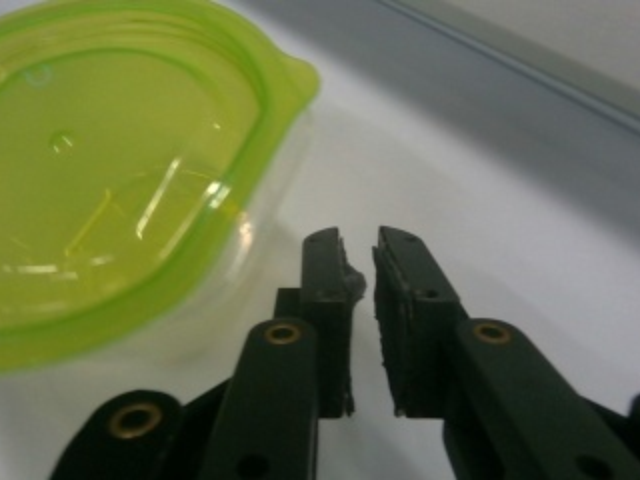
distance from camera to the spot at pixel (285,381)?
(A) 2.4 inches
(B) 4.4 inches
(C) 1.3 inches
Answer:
(A) 2.4 inches
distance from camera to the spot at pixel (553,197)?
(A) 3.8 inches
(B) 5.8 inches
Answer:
(B) 5.8 inches
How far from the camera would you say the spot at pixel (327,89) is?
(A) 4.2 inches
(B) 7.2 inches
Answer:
(B) 7.2 inches
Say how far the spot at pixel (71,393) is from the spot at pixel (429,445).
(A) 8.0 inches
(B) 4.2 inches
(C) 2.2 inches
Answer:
(B) 4.2 inches
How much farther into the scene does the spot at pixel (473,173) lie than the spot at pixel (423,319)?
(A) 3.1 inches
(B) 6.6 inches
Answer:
(A) 3.1 inches
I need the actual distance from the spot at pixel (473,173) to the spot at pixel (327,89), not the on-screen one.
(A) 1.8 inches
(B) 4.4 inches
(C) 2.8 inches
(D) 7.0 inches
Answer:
(C) 2.8 inches
